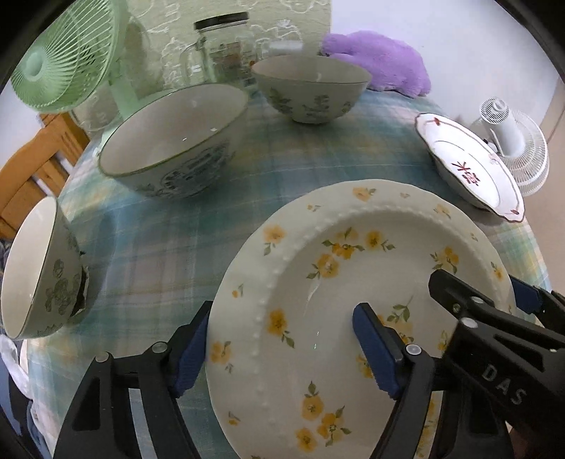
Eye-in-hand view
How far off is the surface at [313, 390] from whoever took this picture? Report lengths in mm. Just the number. 98
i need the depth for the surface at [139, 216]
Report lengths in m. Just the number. 0.166
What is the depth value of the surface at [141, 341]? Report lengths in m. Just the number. 0.117
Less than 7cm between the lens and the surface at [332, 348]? no
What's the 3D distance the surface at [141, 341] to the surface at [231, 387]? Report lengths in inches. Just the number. 3.3
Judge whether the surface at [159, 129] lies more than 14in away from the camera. no
